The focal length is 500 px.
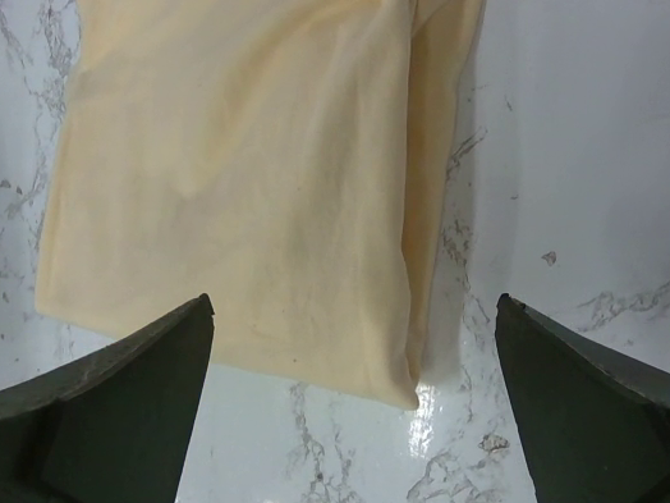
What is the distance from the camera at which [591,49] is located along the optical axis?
17.9 centimetres

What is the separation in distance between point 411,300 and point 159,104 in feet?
0.554

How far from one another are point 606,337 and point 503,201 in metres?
0.065

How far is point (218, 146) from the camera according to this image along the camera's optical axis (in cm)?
23.9

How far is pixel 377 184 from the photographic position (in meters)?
0.182

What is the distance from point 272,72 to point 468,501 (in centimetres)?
20.5

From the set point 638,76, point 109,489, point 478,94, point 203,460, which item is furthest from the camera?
point 203,460

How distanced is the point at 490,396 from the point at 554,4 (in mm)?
159

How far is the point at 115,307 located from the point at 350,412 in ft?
0.437

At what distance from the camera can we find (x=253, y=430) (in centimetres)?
28.1

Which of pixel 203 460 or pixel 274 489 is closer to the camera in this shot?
pixel 274 489

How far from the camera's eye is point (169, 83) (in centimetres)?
26.2

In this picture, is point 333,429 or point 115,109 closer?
point 333,429

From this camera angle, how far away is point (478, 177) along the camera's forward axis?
0.205 m

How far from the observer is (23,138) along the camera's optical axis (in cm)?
39.0

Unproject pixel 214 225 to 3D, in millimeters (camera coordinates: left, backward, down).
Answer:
(55, -229, -12)

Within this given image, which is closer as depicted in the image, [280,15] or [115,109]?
[280,15]

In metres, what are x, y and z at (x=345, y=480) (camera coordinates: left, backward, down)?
(-0.006, -0.250, 0.114)

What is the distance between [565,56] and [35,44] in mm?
372

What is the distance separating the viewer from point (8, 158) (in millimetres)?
404

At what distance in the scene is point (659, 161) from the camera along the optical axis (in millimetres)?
170

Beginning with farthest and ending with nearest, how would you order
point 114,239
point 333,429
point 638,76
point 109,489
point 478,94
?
1. point 114,239
2. point 333,429
3. point 478,94
4. point 638,76
5. point 109,489

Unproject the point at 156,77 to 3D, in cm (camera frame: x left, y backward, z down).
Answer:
(9.5, -27.0, -9.3)
